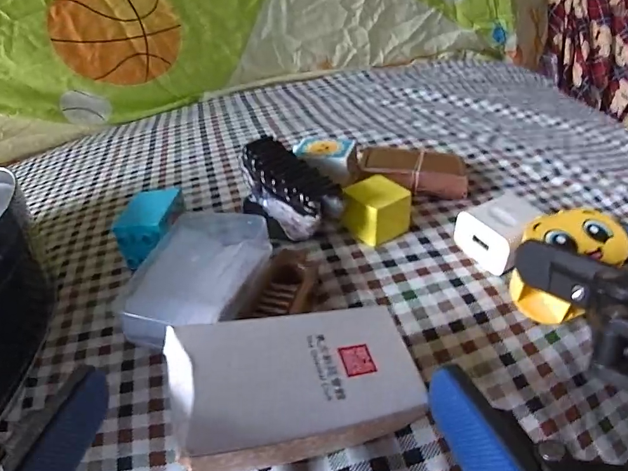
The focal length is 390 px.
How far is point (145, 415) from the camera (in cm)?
14.5
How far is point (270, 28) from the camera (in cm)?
43.1
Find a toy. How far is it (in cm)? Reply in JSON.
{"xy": [150, 214], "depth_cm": 20.8}
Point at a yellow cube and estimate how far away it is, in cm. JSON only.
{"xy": [379, 205], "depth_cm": 19.6}
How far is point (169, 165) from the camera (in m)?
0.337
